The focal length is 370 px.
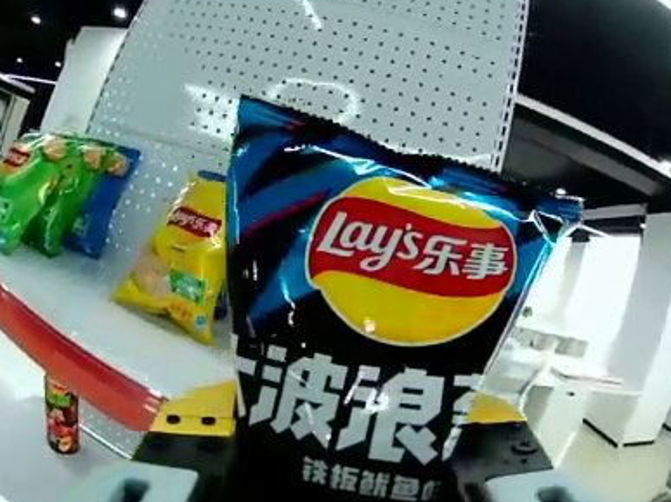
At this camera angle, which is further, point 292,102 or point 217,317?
point 292,102

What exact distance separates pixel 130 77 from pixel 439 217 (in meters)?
0.665

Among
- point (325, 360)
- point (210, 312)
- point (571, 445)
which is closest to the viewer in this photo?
point (325, 360)

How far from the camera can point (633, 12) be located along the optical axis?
3.966ft

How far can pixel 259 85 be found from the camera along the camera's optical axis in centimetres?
51.1

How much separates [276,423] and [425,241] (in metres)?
0.055

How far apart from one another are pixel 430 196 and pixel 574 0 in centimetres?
231.8

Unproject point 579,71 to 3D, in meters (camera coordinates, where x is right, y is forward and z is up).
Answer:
(1.737, 1.935, 1.226)

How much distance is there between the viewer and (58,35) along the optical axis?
2.522m

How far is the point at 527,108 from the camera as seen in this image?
2.317 m

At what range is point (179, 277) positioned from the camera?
0.363m

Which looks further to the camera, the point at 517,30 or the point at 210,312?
the point at 517,30

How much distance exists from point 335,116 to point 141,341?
1.271 feet

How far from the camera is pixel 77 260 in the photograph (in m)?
0.436

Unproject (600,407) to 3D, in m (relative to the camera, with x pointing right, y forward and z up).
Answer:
(2.776, 2.898, -1.789)

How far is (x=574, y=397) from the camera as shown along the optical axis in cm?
228.0

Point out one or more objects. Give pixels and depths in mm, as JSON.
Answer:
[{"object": "yellow bag", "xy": [181, 262], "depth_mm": 369}]

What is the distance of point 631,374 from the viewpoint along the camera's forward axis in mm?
2632
